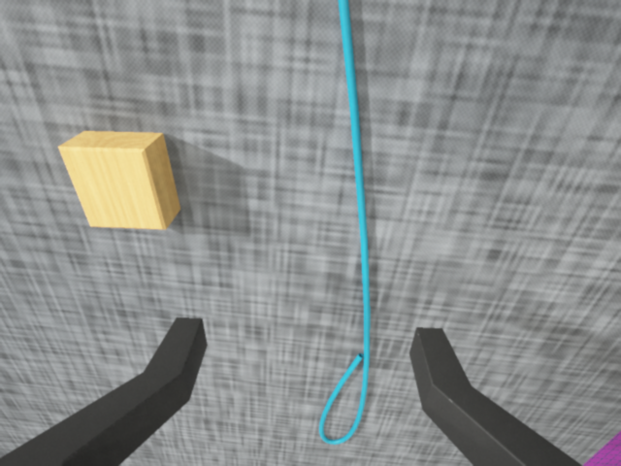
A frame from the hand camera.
<question>What side-to-side motion aligns the claw with the block?</question>
<answer>left 6.9 cm</answer>
<question>left/right distance from the fingertips to the spot at pixel [279, 148]</question>
<answer>left 1.3 cm</answer>
<question>What depth would a depth sensor at the camera report for the block?</question>
<answer>13.4 cm</answer>
<question>For alignment with the spot at pixel [216, 128], what lateral step should the arm take?</question>
<answer>left 3.7 cm</answer>
<question>Find the left/right offset of the spot at pixel [192, 264] relative to the tips of the gripper.</question>
<answer>left 5.9 cm</answer>
<question>Tell me how much farther the gripper must advance to line up with the spot at pixel [216, 128].</question>
<answer>7.1 cm</answer>
<question>Looking down the gripper's axis, how far ahead of the tips is the spot at pixel [279, 148]?</question>
<answer>7.0 cm</answer>
